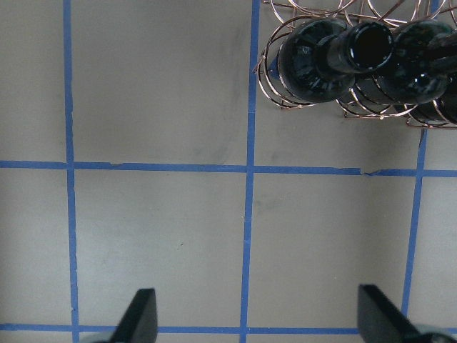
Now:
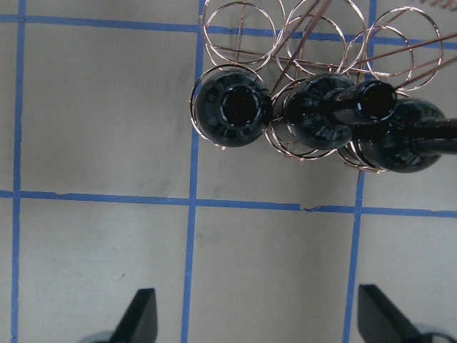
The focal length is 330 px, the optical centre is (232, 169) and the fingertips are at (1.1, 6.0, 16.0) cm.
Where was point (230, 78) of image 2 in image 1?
[317, 28]
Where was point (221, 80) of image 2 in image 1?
[306, 31]
